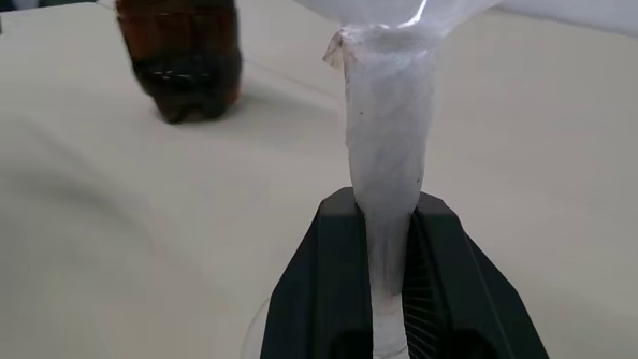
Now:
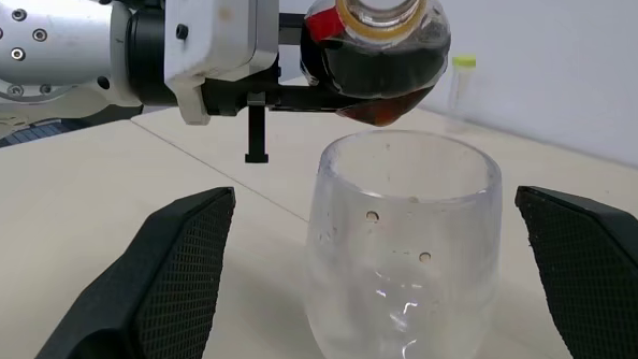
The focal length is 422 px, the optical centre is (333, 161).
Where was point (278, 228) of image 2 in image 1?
[265, 91]
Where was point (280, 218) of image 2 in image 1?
[269, 83]
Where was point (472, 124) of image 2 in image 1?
[498, 9]
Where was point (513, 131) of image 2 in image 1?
[548, 14]
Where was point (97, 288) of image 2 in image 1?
on the gripper
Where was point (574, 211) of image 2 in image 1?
on the gripper
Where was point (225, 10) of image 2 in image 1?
out of view
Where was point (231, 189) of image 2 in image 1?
on the gripper
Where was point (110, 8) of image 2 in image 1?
out of view
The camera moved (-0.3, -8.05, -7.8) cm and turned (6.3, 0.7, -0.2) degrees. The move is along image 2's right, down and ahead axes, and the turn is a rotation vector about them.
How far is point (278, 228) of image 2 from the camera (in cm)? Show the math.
In image 1: (265, 91)
Lens distortion: small
Without the rotation = (265, 91) rotated by (-6.3, -0.7, 0.2) degrees = (261, 138)
Disparity in y = 138 - 228 = -90 px
Pixels from centre = 138 - 161 = -23 px
Depth = (focal length * move down - pixels from centre * move ahead) / disparity = (422 * (-8.05) - (-23) * (-7.8)) / (-90) = (-3397.1 - 179.4) / (-90) = -3576.5 / (-90) = 39.7 cm
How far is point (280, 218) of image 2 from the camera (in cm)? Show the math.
In image 1: (269, 83)
Lens distortion: small
Without the rotation = (269, 83) rotated by (-6.3, -0.7, 0.2) degrees = (265, 130)
Disparity in y = 130 - 218 = -88 px
Pixels from centre = 130 - 161 = -31 px
Depth = (focal length * move down - pixels from centre * move ahead) / disparity = (422 * (-8.05) - (-31) * (-7.8)) / (-88) = (-3397.1 - 241.8) / (-88) = -3638.9 / (-88) = 41.4 cm
